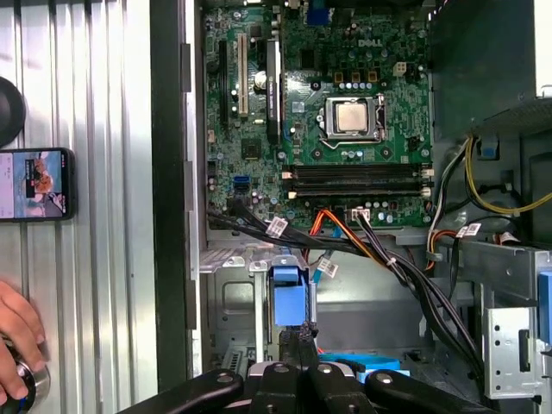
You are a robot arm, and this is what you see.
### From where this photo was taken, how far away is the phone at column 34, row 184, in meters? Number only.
0.370

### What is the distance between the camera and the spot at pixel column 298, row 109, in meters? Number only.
0.370

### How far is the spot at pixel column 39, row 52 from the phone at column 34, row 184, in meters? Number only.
0.152

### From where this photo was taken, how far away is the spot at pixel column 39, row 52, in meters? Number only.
0.384

